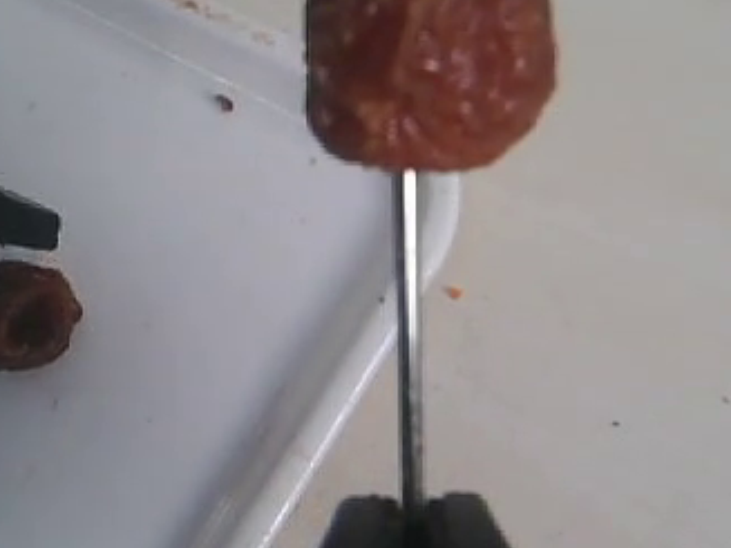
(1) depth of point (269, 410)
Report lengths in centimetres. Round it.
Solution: I'd say 23 cm.
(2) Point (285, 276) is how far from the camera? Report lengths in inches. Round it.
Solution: 9 in, roughly.
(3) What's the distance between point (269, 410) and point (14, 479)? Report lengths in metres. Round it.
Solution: Roughly 0.06 m.
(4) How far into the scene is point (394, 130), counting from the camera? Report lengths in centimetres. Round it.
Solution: About 9 cm.
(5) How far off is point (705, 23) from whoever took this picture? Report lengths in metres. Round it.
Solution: Somewhere near 0.24 m.
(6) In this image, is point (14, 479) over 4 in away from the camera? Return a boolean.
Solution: True
